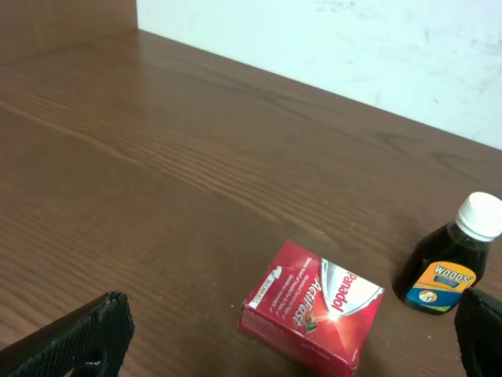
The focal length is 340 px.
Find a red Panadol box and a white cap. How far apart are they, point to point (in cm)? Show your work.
Red Panadol box: at (313, 306), depth ≈ 24.1 cm
White cap: at (485, 216), depth ≈ 23.1 cm
Offset in the image plane ≈ 13.2 cm
Depth offset = 24.1 − 23.1 = 1.0 cm
Straight-line distance = √(offset in the image plane² + depth offset²) = √(13.2² + 1.0²) = 13.2 cm
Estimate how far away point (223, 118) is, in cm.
48.1
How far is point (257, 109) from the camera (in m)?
0.519
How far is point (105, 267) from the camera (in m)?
0.271
